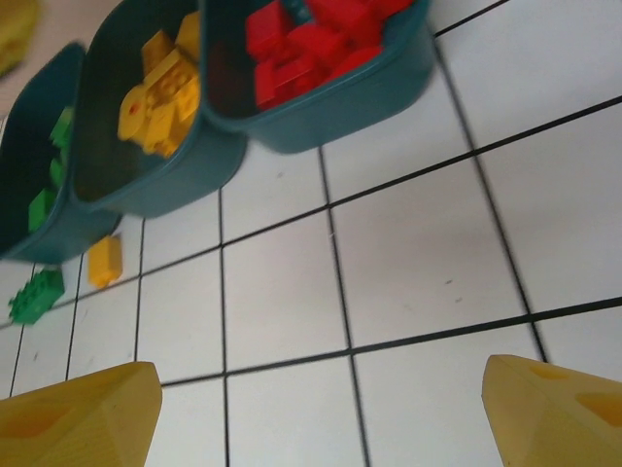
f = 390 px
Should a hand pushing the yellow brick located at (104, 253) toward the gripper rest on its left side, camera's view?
yes
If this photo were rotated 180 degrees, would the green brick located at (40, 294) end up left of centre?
no
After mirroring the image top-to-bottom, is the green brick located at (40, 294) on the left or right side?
left
